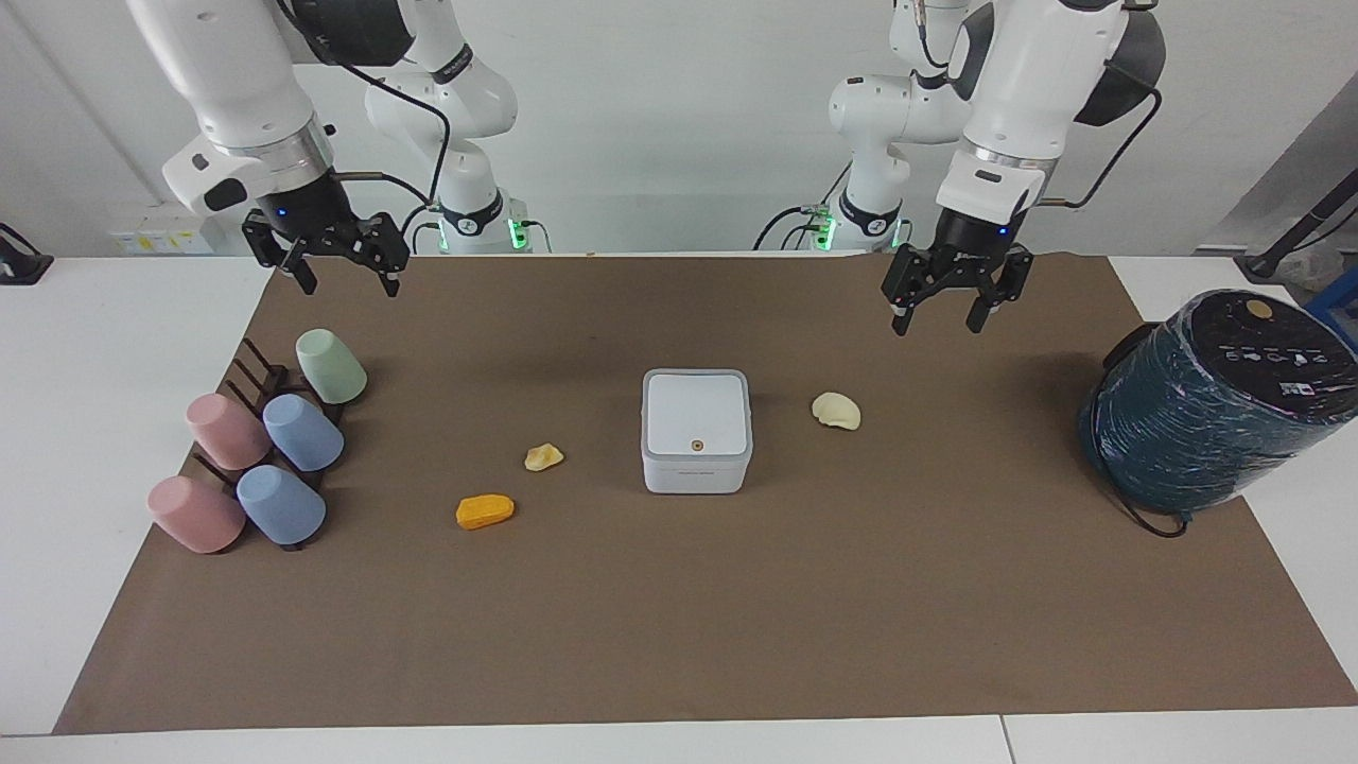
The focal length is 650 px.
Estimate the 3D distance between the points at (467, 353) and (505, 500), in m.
0.30
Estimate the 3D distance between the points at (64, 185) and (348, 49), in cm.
186.4
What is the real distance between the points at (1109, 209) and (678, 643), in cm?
198.4
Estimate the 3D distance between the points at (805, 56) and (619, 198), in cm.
63.7
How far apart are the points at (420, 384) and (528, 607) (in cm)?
41.8
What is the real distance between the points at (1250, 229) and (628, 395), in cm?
269.1
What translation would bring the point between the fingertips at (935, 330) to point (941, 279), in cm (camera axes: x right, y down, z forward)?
-1.9, -4.7, -6.6
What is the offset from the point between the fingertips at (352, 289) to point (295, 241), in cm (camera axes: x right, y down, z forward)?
-1.3, -3.5, -8.7
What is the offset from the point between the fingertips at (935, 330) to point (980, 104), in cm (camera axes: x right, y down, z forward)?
-2.0, -18.8, -15.5
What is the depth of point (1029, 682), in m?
0.82
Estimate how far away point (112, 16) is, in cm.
142.8
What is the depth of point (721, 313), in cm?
116.9
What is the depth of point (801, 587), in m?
0.88
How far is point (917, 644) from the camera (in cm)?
84.0
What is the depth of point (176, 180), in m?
0.53
